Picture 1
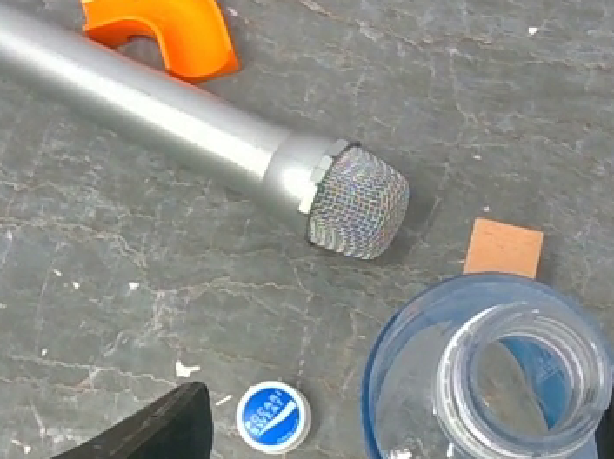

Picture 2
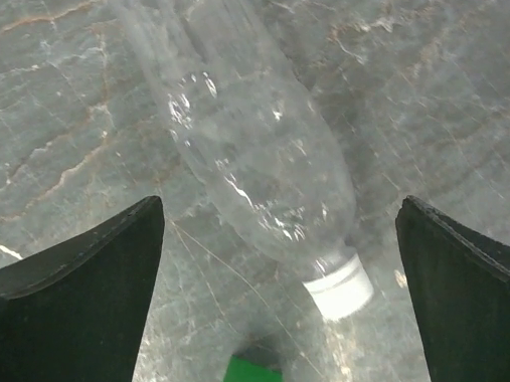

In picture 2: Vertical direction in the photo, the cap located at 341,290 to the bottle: up.
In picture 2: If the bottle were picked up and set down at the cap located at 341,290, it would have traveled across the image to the right.
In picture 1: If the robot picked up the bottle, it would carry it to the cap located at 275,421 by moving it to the left in the frame.
